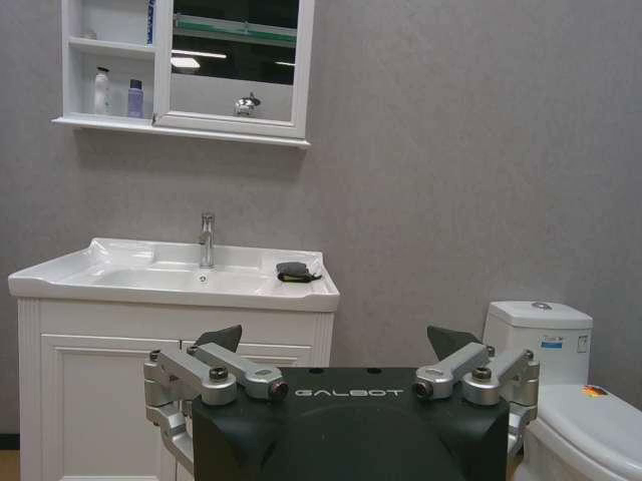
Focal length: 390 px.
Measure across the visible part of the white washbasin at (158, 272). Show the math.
Physical size ≈ 79.6 cm
Opposite edges: (35, 266), (331, 281)
Size in pixels = sqrt((331 - 35)^2 + (281 - 266)^2) = 296 px
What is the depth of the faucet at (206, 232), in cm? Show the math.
Physical size ≈ 18.9 cm
Opposite edges: (206, 212), (206, 268)
Size in pixels = 268 - 212 = 56 px
Depth = focal length * physical size / size in pixels = 390 * 18.9 / 56 = 131.6 cm
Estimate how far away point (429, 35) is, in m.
1.349
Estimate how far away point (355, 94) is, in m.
1.362
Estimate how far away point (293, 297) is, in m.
0.971
